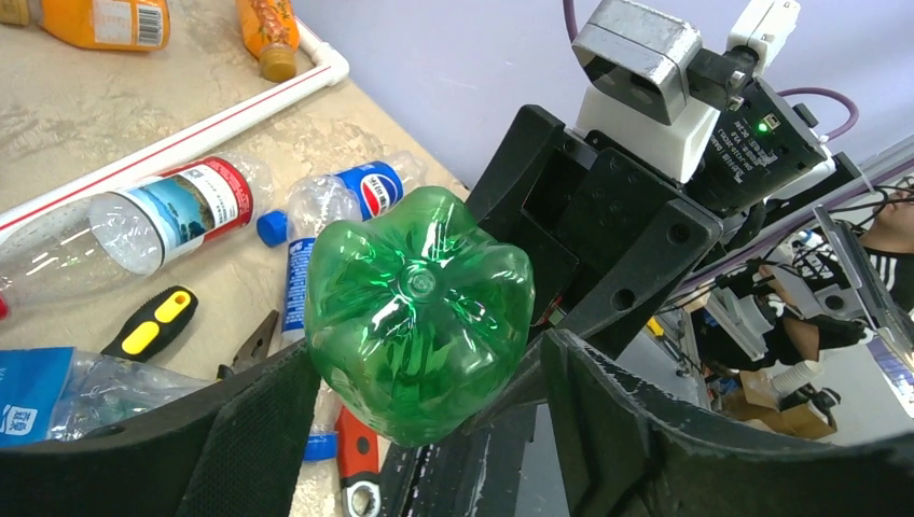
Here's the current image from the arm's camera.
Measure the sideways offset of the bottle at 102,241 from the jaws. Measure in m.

0.230 metres left

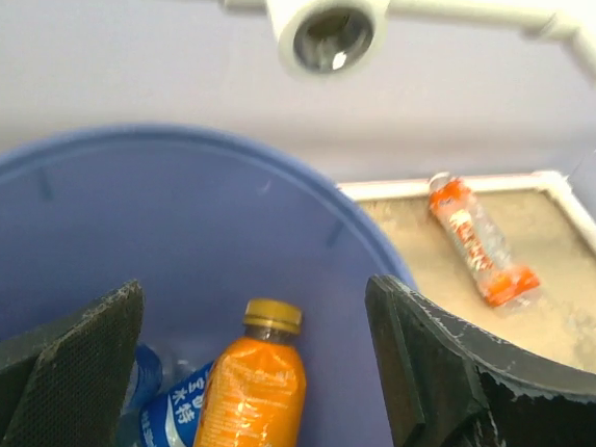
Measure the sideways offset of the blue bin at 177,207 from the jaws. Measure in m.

0.062 metres left

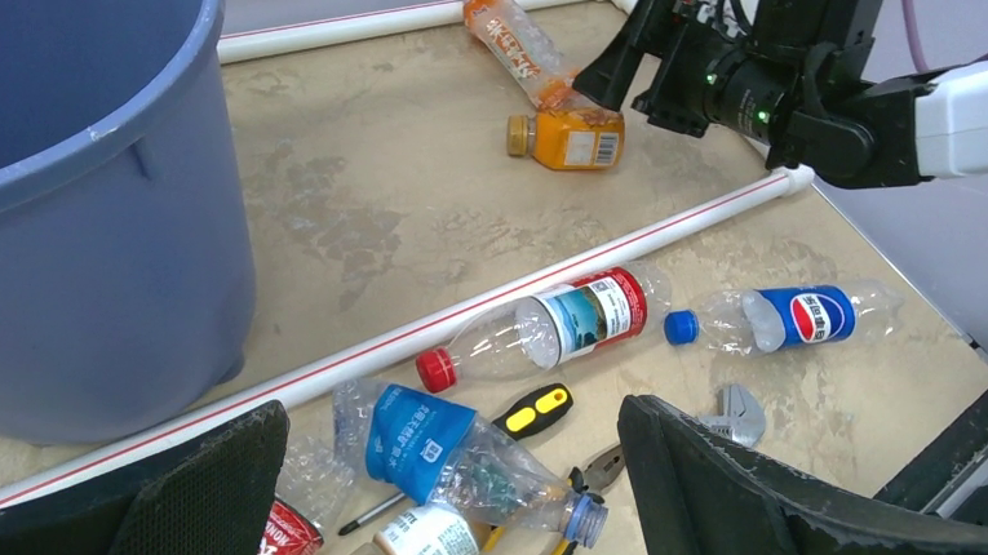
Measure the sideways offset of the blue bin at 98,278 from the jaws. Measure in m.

0.152 metres left

